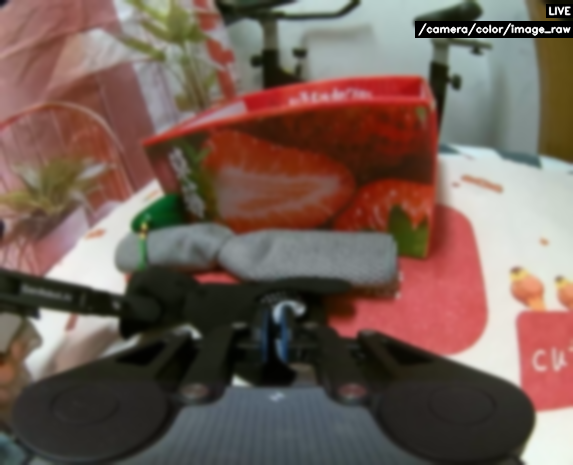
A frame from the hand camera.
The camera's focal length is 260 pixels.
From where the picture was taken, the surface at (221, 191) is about 26.5 centimeters away.
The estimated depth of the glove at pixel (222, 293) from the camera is 17.7 centimeters.
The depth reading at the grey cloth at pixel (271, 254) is 21.6 centimeters.
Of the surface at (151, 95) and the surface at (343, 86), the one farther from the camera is the surface at (151, 95).
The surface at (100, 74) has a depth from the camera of 40.2 centimeters.
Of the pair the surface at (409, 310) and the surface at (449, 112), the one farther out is the surface at (449, 112).
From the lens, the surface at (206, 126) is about 21.8 centimeters away.
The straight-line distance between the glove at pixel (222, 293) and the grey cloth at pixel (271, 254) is 5.7 centimeters.
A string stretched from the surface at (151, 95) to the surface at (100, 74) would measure 15.8 centimeters.
